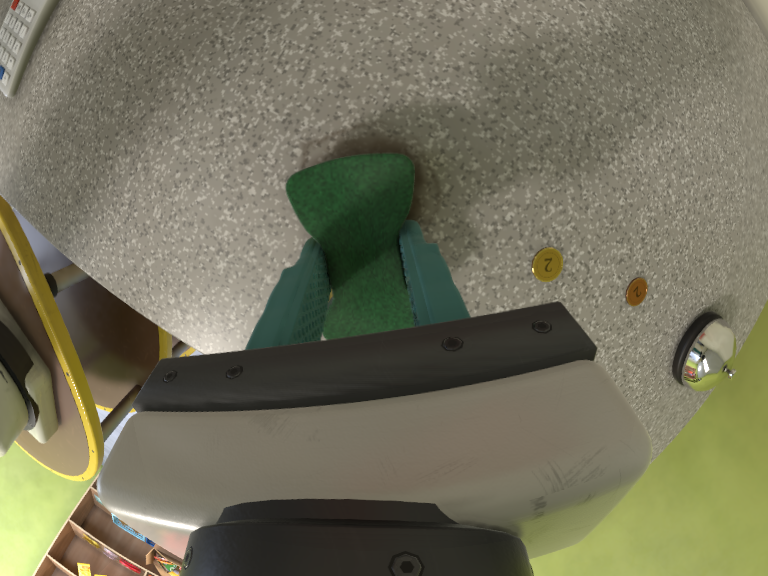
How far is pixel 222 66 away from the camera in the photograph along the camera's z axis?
0.164m

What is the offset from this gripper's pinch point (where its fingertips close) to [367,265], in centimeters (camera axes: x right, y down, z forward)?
(0.2, 1.1, -1.7)

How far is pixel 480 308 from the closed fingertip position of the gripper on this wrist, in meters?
0.092

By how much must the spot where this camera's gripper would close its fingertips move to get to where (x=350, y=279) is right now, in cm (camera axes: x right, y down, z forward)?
(-0.6, 1.8, -1.5)

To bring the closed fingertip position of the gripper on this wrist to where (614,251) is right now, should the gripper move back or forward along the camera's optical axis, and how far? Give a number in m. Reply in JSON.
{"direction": "forward", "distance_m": 0.023}

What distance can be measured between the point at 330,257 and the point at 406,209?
44 mm

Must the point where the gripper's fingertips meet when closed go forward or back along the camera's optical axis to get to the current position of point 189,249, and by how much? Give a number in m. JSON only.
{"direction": "forward", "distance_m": 0.021}

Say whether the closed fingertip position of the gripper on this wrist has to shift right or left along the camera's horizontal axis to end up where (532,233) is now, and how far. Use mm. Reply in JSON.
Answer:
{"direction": "right", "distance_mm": 108}

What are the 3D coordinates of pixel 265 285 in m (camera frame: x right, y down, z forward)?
(-0.079, -0.002, 0.215)

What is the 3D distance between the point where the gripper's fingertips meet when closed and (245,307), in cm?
10.0

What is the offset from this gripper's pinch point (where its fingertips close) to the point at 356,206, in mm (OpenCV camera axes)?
(-3, -17, -27)

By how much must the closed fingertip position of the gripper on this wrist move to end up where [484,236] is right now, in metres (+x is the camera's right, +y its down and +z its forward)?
(0.074, -0.011, 0.020)

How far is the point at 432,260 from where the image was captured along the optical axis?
0.128 m

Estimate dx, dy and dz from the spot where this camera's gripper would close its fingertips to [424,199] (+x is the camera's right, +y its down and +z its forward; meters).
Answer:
(0.035, -0.031, 0.012)

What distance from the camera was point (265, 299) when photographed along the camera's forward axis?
218mm

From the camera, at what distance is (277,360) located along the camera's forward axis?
7.4 centimetres

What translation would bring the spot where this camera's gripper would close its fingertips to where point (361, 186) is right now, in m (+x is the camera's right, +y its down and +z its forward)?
(0.000, -0.026, -0.030)

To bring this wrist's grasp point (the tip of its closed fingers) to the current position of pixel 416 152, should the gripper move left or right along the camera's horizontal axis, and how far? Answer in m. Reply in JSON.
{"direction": "right", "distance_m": 0.030}

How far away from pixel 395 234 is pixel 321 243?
36 millimetres

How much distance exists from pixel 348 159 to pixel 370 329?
0.293ft
